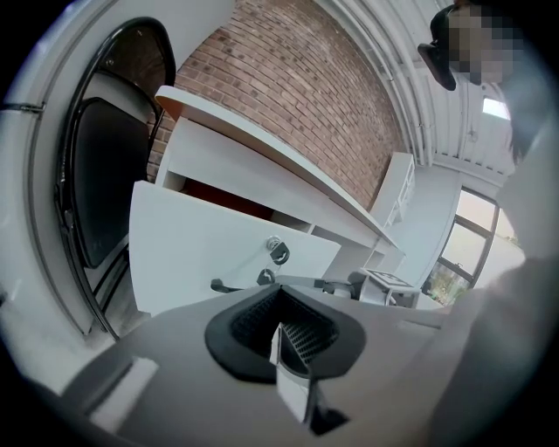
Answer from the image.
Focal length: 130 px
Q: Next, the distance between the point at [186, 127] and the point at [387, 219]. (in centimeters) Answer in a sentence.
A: In the real scene, the point at [186, 127] and the point at [387, 219] are separated by 182.3 centimeters, point to point.
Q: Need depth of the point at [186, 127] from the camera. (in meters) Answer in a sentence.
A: From where the picture was taken, the point at [186, 127] is about 0.139 meters away.
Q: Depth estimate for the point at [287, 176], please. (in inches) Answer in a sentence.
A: Relative to the camera, the point at [287, 176] sits at a depth of 9.4 inches.
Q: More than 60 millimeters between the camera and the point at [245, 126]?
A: yep
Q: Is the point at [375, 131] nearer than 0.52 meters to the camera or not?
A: nope
